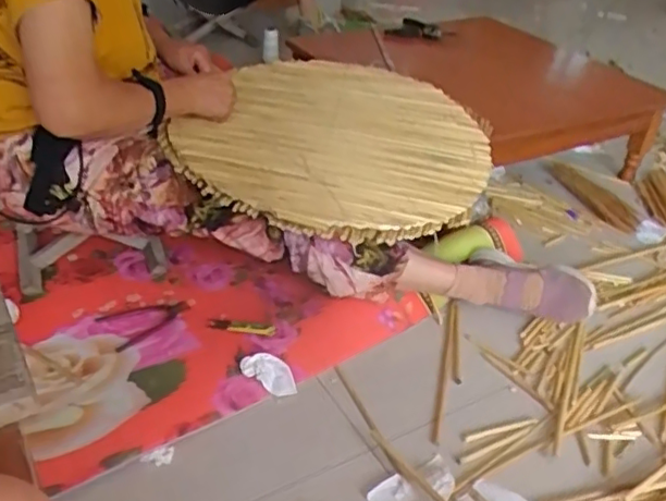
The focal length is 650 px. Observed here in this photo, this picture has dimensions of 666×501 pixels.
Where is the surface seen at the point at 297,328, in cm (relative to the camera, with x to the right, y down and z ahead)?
(-6.0, 13.2, 110.4)

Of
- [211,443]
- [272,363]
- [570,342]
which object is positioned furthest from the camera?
[570,342]

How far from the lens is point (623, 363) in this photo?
111.7 cm

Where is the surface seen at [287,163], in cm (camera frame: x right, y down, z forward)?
(-7.3, -14.1, 106.0)

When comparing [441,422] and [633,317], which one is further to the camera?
[633,317]

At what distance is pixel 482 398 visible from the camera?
1.037m

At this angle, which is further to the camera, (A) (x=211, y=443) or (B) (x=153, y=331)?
(B) (x=153, y=331)

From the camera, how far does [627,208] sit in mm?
1540

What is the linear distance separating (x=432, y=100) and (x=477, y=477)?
729 millimetres

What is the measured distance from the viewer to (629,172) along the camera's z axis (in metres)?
1.653

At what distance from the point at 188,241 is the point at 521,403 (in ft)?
2.218

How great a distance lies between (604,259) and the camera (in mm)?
1378

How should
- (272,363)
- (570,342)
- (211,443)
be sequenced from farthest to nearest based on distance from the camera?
(570,342)
(272,363)
(211,443)

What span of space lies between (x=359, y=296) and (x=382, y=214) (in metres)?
0.202

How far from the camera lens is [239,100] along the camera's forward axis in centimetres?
115.0

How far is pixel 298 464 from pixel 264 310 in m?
0.316

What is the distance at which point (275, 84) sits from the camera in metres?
1.243

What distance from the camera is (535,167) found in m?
1.685

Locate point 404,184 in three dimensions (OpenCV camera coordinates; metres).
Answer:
(0.117, -0.108, 1.071)

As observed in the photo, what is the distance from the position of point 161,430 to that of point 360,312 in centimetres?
39.6

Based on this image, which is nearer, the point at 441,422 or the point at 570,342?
the point at 441,422

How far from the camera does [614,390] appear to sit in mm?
1058

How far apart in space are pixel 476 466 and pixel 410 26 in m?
1.268
